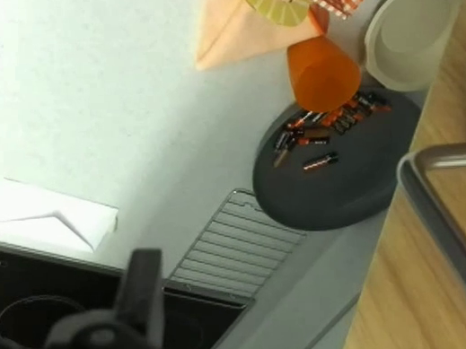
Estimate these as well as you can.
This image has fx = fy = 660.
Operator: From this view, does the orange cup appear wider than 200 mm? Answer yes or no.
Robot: No
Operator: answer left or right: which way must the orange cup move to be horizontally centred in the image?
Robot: Left
